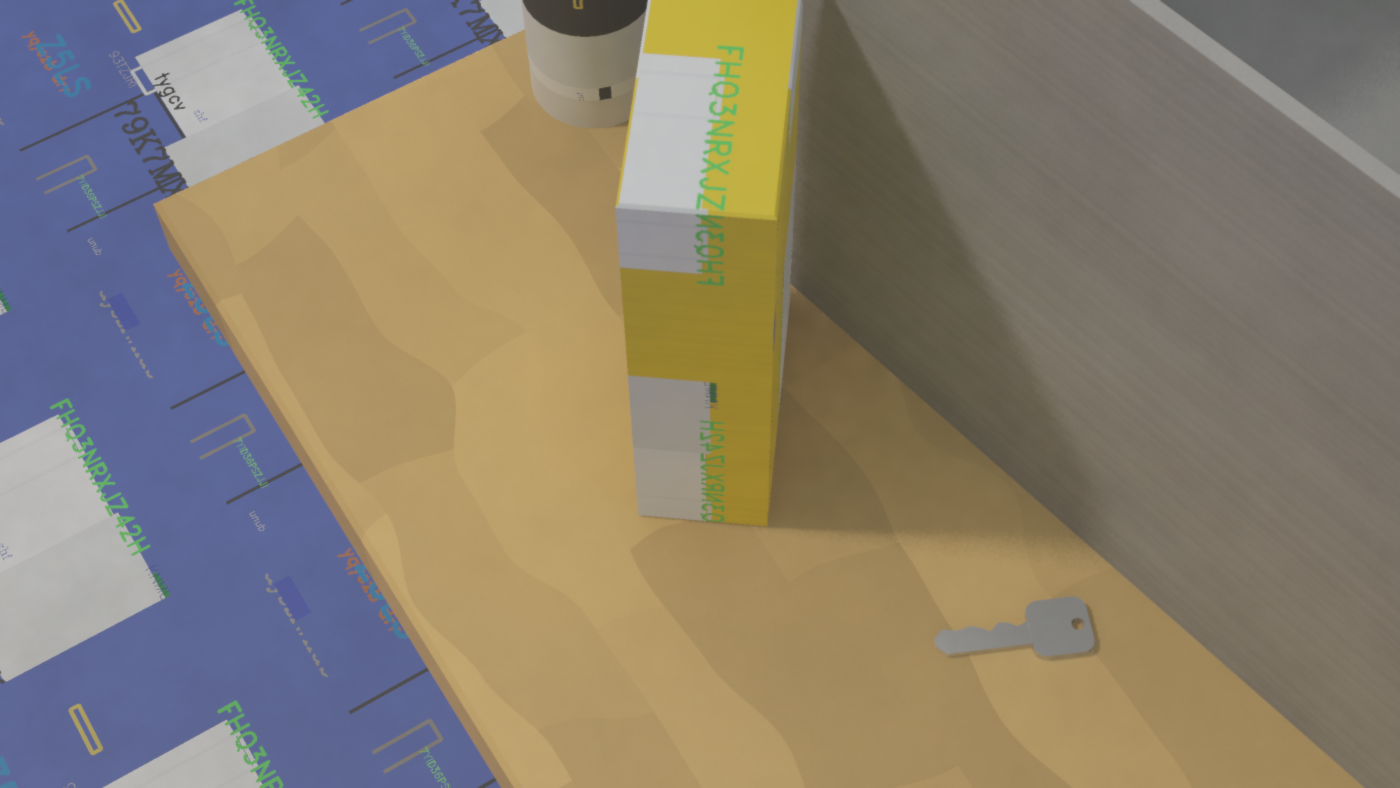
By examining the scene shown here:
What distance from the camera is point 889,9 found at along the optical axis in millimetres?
564

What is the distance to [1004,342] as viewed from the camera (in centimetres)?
62.3

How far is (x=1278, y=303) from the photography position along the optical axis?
1.671 feet

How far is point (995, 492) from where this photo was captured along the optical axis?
669mm

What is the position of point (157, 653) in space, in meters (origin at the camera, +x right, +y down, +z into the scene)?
(-0.348, 0.167, 1.378)

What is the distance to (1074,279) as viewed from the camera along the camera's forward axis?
0.573 m

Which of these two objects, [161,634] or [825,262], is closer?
[825,262]

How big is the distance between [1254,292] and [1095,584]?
161mm

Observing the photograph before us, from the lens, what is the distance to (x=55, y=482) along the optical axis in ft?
4.744

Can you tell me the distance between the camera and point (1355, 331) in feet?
1.617

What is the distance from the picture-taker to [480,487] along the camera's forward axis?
0.672 m

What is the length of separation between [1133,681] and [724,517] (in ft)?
0.434

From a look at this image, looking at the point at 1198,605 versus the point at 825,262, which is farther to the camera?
the point at 825,262

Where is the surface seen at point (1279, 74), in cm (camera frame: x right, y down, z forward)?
(20.4, -11.2, 75.4)

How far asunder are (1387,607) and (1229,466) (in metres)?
0.054

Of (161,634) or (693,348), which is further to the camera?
(161,634)

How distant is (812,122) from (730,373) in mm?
90
